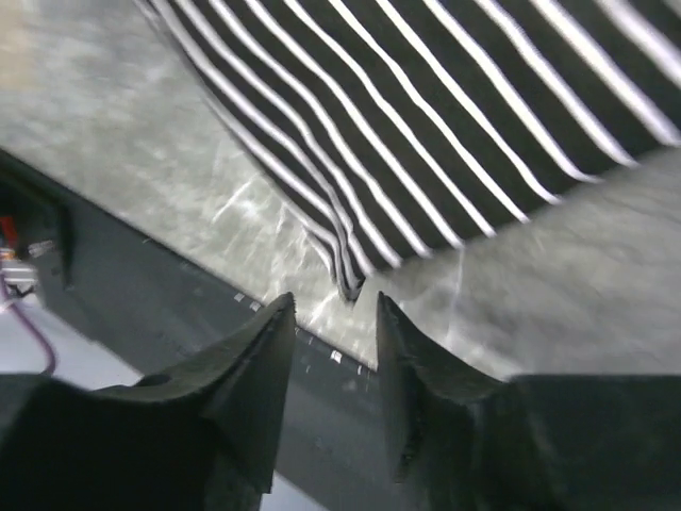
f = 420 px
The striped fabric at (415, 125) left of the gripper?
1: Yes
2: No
2: No

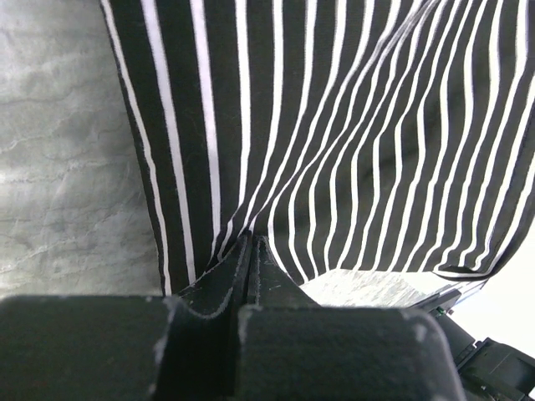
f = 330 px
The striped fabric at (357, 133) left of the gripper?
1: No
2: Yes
1: No

